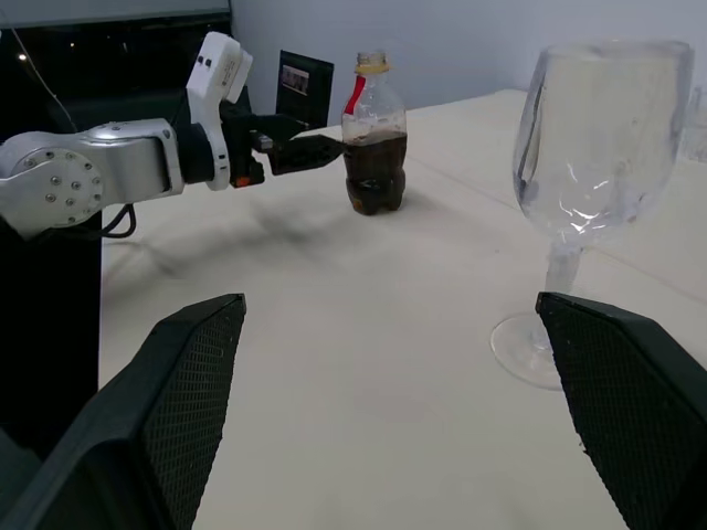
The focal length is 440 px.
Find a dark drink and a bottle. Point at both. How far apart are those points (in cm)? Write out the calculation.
Dark drink: pixel (373, 159), depth ≈ 41.8 cm
Bottle: pixel (373, 127), depth ≈ 40.4 cm
Offset across the image ≈ 2.6 cm
Depth offset = 41.8 − 40.4 = 1.4 cm
Distance = √(offset across the image² + depth offset²) = √(2.6² + 1.4²) = 3.0 cm
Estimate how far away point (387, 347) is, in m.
0.290
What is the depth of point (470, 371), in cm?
26.9
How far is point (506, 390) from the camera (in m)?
0.255
